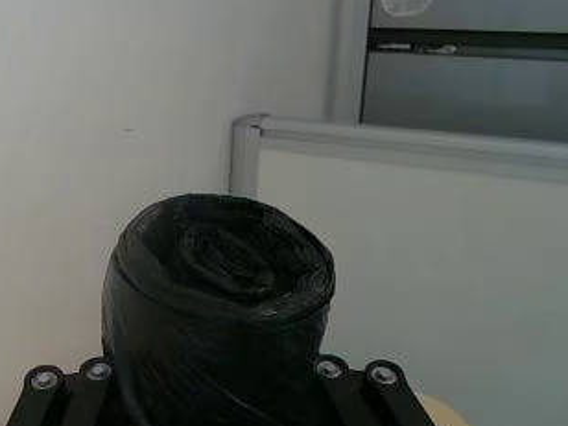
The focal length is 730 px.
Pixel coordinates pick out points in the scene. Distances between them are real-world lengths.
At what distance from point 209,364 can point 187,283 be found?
0.017m

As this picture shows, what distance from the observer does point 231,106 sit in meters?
0.763

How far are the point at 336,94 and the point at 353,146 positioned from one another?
0.345 meters

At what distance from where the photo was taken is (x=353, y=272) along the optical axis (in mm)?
747

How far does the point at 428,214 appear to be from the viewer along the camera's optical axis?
0.711m

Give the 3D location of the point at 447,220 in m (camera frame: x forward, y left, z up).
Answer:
(0.707, -0.150, -0.008)

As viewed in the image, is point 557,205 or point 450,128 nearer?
point 557,205

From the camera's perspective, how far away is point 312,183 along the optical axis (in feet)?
2.433

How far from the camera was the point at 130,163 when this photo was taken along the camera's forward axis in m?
0.604

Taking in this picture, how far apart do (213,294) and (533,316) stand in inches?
24.05

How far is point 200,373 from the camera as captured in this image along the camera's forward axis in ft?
0.462

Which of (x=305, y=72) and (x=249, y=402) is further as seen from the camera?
(x=305, y=72)

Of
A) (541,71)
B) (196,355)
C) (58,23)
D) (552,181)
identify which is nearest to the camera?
(196,355)

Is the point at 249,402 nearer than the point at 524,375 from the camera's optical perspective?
Yes

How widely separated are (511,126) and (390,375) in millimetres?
869

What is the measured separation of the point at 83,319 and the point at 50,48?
0.736 feet

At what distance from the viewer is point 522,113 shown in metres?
0.973

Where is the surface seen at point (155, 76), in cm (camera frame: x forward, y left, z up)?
(61.6, 11.0, 11.6)

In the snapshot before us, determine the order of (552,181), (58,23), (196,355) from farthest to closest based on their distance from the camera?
(552,181)
(58,23)
(196,355)

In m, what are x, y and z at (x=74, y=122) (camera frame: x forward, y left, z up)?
(0.527, 0.155, 0.067)

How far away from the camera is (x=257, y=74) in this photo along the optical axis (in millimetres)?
818

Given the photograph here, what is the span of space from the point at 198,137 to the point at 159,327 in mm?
575

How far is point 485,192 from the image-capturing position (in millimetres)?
690
